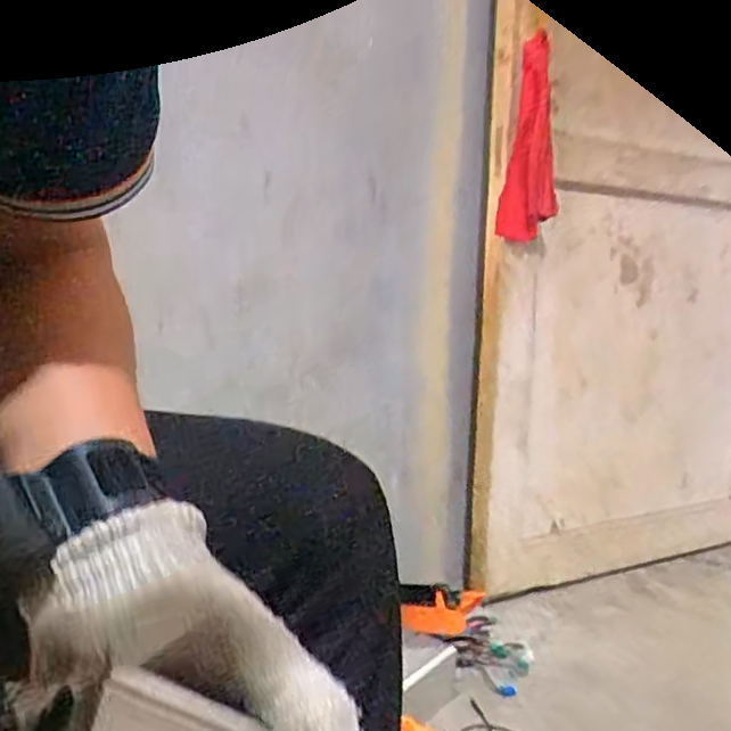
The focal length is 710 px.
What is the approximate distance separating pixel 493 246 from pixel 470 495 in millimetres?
462

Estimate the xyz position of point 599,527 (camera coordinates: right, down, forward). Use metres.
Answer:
(0.436, 0.303, 1.329)

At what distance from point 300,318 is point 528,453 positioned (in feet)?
1.566

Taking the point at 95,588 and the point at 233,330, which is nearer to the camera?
the point at 95,588

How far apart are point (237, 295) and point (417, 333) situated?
436 mm

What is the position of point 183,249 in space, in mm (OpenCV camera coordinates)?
(-267, -170, 1048)

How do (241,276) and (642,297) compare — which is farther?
(642,297)

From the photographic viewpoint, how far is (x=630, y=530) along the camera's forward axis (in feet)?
4.234

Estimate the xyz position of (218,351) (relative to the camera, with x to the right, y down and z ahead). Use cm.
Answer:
(-22.7, -2.2, 109.7)

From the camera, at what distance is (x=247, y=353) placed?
3.692 feet

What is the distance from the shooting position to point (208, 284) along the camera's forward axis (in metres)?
1.055

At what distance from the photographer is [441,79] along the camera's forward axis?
4.341ft

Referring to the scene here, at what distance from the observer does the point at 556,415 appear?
1291 mm

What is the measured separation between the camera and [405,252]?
133.7 centimetres

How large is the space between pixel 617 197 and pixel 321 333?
0.718 metres

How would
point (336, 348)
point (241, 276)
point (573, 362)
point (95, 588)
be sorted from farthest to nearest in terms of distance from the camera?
point (573, 362) → point (336, 348) → point (241, 276) → point (95, 588)

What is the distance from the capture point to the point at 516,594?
1.299m

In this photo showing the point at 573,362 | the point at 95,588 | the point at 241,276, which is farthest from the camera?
the point at 573,362

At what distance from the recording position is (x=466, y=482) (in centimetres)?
134.2

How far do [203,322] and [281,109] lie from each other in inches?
13.54

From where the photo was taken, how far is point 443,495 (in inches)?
53.40

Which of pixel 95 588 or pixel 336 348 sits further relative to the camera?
pixel 336 348

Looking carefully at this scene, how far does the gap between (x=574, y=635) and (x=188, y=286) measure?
34.57 inches
